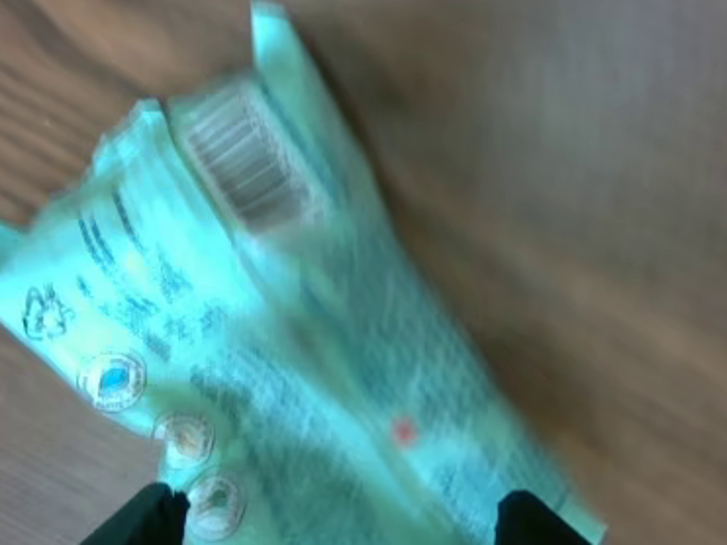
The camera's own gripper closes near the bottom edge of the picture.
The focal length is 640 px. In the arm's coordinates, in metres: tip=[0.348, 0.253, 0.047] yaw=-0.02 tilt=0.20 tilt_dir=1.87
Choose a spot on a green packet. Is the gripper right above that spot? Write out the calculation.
Green packet: pixel (304, 369)
Going straight down, the gripper lands at: (367, 427)
Gap right in the image ≈ -0.012 m
Gap up in the image ≈ 0.013 m
Image right, in the arm's axes = (cos(yaw), sin(yaw)) = (cos(-0.02), sin(-0.02)) = (1.000, -0.020)
Image up, in the arm's axes = (-sin(yaw), cos(yaw)) = (0.020, 1.000)
Move = gap right * image right + gap up * image up = -0.012 * (1.000, -0.020) + 0.013 * (0.020, 1.000) = (-0.012, 0.013) m
Goal = tip + move = (0.348, 0.253) + (-0.012, 0.013) = (0.336, 0.266) m
Distance to move = sqrt((-0.012)^2 + 0.013^2) = 0.018 m
Lined up (within 0.02 m)? 0.018 < 0.02, so yes
